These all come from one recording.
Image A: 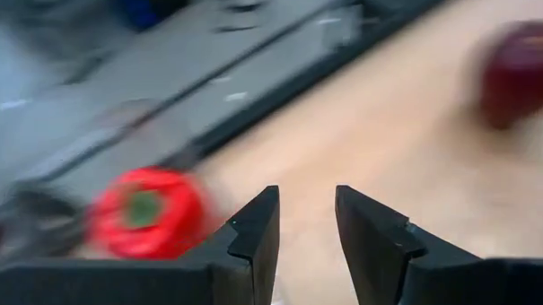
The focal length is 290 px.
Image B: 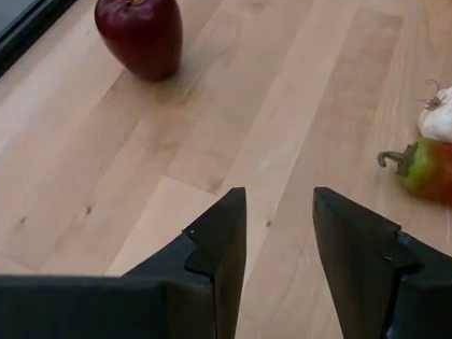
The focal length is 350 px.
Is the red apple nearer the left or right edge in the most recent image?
left

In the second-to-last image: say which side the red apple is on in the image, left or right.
right

